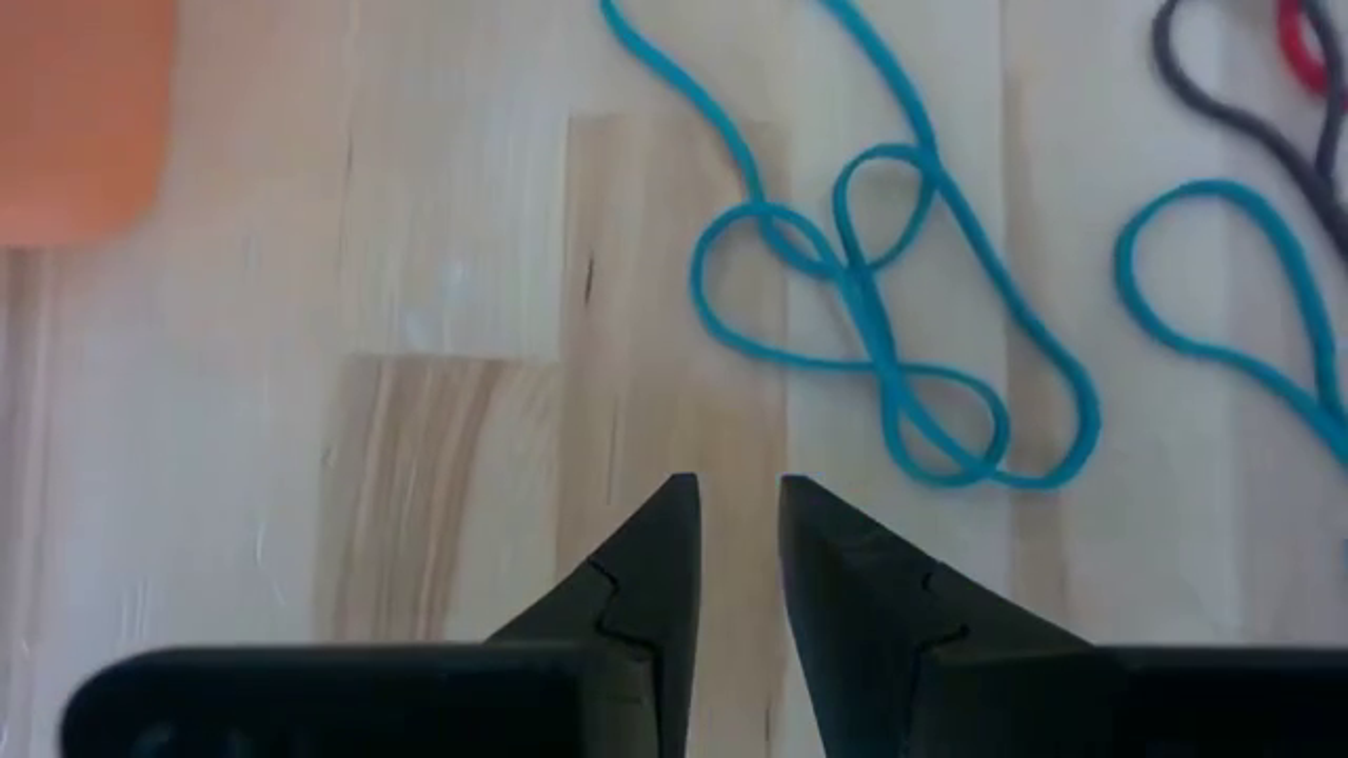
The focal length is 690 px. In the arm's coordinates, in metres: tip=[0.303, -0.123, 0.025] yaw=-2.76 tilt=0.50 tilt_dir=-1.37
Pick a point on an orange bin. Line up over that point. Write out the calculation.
Orange bin: pixel (87, 49)
Where the gripper would land: (724, 501)
Error right in the image ≈ -0.107 m
Error up in the image ≈ 0.073 m
Image right, in the arm's axes = (cos(yaw), sin(yaw)) = (cos(-2.76), sin(-2.76)) = (-0.928, -0.372)
Image up, in the arm's axes = (-sin(yaw), cos(yaw)) = (0.372, -0.928)
Move = error right × image right + error up × image up = -0.107 × (-0.928, -0.372) + 0.073 × (0.372, -0.928) = (0.126, -0.028) m
New position = tip + move = (0.303, -0.123) + (0.126, -0.028) = (0.429, -0.151) m
Distance to move = √(0.126² + (-0.028)²) = 0.129 m
Lined up before moving (within 0.02 m)? 0.129 ≥ 0.02, so no
